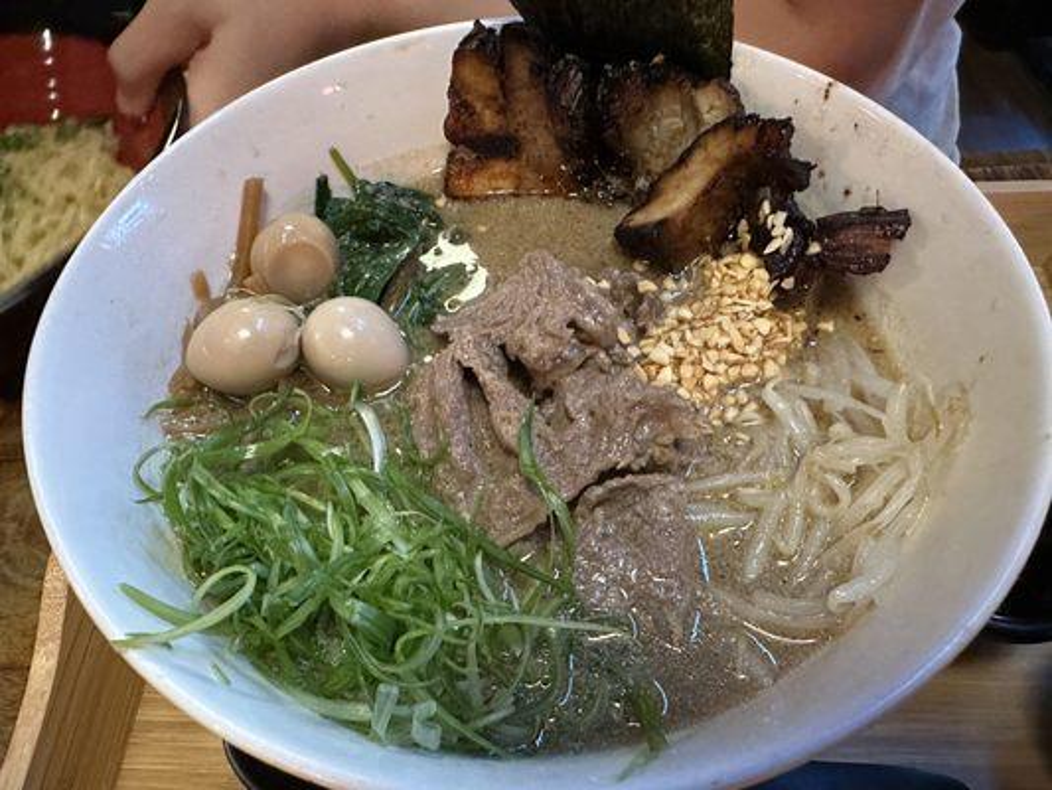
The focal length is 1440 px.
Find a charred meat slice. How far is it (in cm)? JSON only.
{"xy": [713, 190], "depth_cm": 39.0}
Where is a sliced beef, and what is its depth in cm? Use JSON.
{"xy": [549, 374], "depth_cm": 38.3}
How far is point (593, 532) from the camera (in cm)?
35.4
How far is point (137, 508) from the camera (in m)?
0.353
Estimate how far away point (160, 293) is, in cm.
39.3
